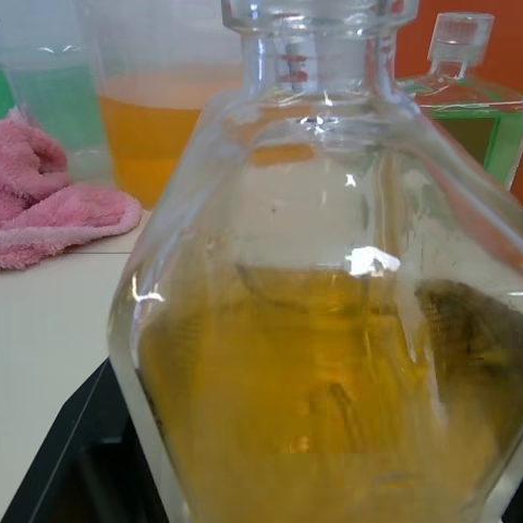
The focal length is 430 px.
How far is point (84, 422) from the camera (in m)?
0.061
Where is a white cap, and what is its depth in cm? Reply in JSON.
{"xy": [462, 33], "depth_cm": 23.2}
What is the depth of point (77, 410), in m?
0.063
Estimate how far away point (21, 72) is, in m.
0.297
